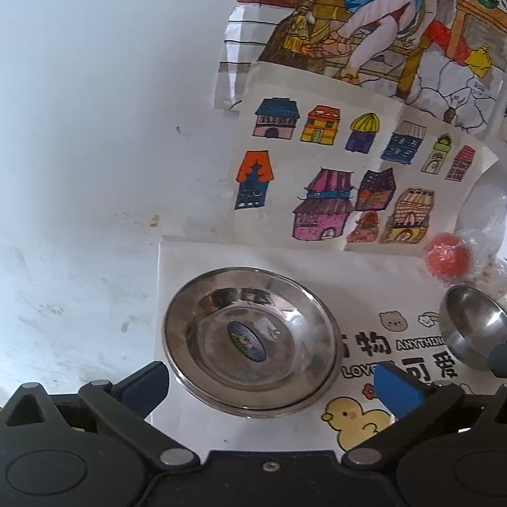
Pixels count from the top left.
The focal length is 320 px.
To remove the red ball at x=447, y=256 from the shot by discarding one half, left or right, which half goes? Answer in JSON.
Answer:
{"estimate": "right"}
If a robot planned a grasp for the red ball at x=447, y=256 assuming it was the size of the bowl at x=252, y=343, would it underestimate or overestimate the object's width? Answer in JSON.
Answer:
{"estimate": "overestimate"}
